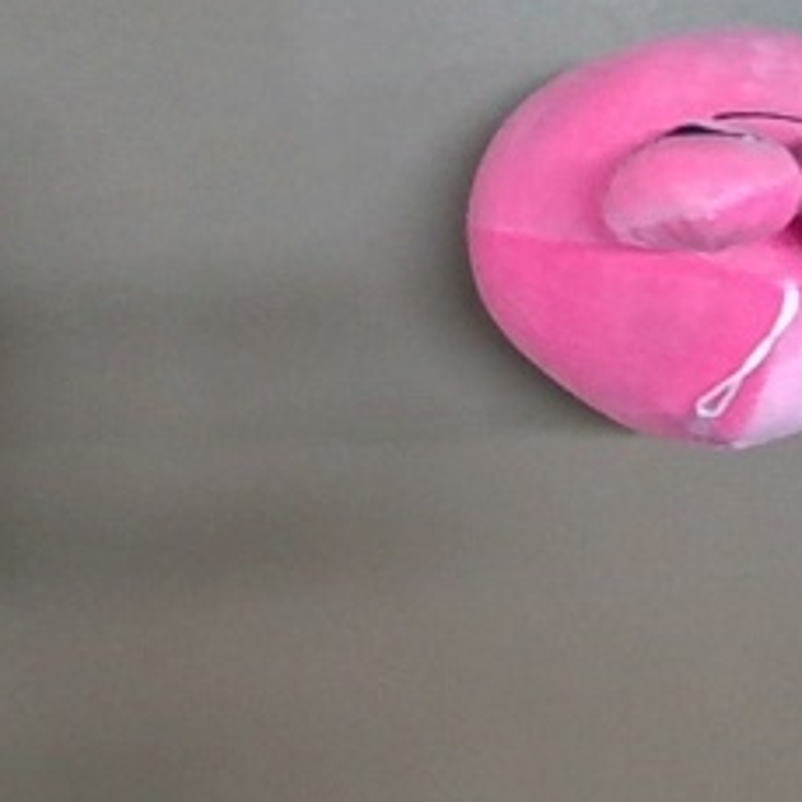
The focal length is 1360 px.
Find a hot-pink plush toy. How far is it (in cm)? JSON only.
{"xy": [716, 218], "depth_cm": 39.6}
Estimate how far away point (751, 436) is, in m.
0.48
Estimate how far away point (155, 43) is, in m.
0.57
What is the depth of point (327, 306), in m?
0.59
